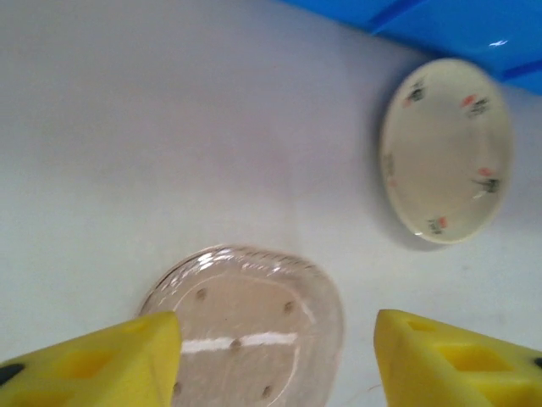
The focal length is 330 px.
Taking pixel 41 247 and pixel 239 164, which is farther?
pixel 239 164

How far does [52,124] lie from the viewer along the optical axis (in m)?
0.178

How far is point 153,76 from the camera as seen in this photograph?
0.196m

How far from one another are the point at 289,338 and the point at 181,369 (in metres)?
0.077

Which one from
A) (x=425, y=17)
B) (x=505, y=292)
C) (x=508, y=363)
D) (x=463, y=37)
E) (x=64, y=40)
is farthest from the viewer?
(x=505, y=292)

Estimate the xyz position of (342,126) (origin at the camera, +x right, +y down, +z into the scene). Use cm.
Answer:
(5.3, -5.7, 24.9)

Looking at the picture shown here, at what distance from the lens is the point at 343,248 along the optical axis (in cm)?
25.6

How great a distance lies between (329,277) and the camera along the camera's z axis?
0.827 ft

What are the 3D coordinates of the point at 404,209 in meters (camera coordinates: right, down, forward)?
(0.105, 0.005, 0.263)

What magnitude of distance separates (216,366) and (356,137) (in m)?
0.191

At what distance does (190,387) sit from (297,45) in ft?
0.786

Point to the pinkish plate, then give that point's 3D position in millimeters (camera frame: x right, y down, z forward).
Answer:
(246, 331), at (-17, 88, 227)

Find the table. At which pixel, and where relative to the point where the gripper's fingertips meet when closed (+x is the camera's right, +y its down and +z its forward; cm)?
[169,127], offset (-6.3, -8.0, 10.8)

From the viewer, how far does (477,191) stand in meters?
0.302

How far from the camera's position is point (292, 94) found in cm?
23.1

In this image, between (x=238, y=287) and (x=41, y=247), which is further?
(x=238, y=287)

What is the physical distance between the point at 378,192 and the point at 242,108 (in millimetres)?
127

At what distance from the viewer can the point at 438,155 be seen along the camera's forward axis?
0.938 feet

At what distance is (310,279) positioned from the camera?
245 millimetres
